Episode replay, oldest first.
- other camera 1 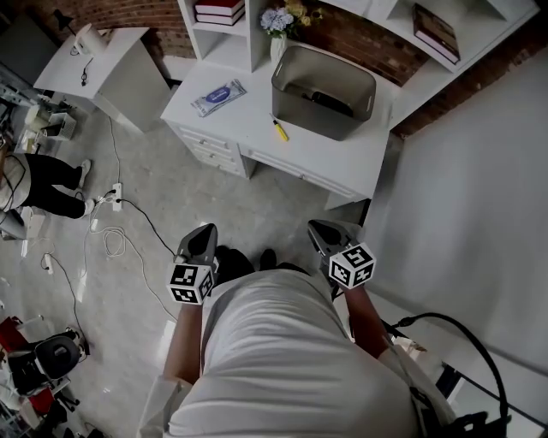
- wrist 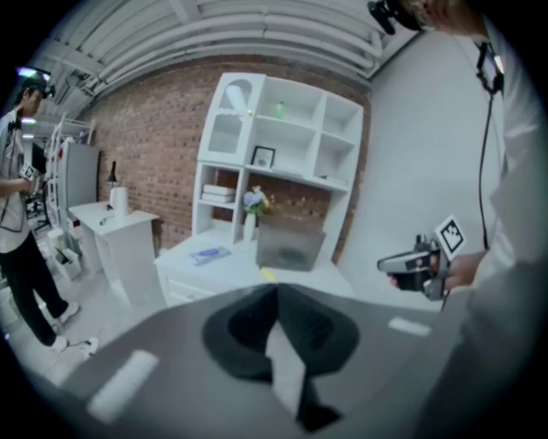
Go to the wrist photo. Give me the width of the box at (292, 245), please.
32.9 cm
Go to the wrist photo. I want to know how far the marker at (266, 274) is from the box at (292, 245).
19.1 cm
